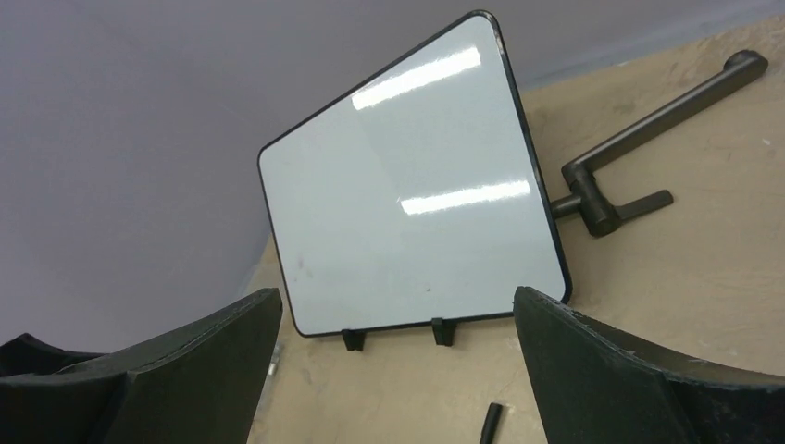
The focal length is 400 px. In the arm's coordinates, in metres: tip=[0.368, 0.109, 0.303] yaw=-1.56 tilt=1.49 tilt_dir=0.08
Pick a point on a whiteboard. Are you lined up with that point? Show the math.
Whiteboard: at (416, 233)
Going straight down, the gripper lands at: (629, 423)
Error right in the image ≈ -0.137 m
Error up in the image ≈ 0.203 m
Image right, in the arm's axes = (cos(yaw), sin(yaw)) = (cos(-1.56), sin(-1.56)) = (0.011, -1.000)
Image up, in the arm's axes = (-sin(yaw), cos(yaw)) = (1.000, 0.011)
Move = error right × image right + error up × image up = -0.137 × (0.011, -1.000) + 0.203 × (1.000, 0.011) = (0.201, 0.139) m
Goal = tip + move = (0.368, 0.109) + (0.201, 0.139) = (0.569, 0.248) m
Length of the move = √(0.201² + 0.139²) = 0.244 m
Lined up (within 0.02 m)? 0.244 ≥ 0.02, so no
